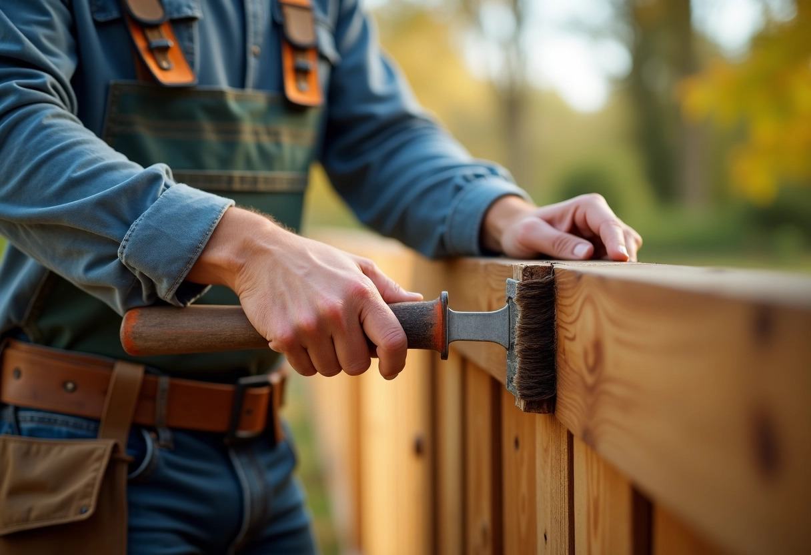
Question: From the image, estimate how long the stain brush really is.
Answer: 12.1 inches

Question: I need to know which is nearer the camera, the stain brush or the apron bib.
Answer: the stain brush

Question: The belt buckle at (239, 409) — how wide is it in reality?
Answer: 1.7 inches

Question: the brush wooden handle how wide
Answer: 1.3 inches

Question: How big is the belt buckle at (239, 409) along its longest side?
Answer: 2.5 inches

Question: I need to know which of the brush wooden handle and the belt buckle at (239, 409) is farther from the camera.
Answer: the belt buckle

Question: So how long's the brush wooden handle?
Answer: 9.4 inches

